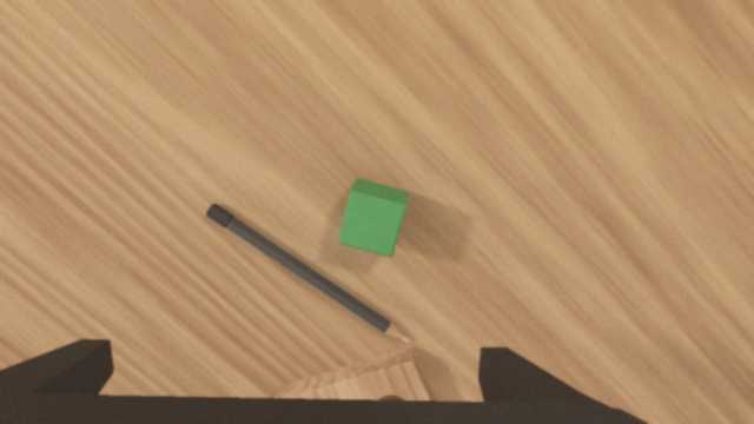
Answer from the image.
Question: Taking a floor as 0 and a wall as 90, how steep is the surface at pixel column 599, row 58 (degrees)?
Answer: roughly 0°

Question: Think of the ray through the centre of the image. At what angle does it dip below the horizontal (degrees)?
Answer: roughly 72°

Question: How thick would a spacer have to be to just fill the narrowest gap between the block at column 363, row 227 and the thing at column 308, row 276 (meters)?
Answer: roughly 0.029 metres

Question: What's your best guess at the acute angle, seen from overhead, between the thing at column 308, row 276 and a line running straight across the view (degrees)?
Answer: roughly 35°

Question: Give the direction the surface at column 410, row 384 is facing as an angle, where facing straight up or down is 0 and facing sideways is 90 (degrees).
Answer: roughly 0°

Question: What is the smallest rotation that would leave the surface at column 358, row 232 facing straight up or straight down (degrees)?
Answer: roughly 0°

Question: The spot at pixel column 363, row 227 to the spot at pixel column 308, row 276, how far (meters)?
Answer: roughly 0.050 metres

